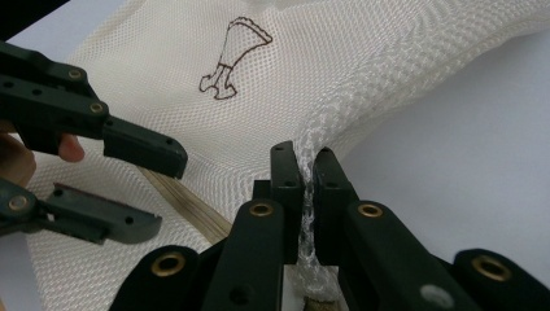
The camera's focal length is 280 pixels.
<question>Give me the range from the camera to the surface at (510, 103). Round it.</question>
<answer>7 inches</answer>
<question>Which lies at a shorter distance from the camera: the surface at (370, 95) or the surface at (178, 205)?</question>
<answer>the surface at (370, 95)</answer>
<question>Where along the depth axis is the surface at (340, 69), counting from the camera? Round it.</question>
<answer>8 inches</answer>
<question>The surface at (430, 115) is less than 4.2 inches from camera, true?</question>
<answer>no</answer>
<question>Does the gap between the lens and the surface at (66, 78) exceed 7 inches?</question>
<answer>no</answer>
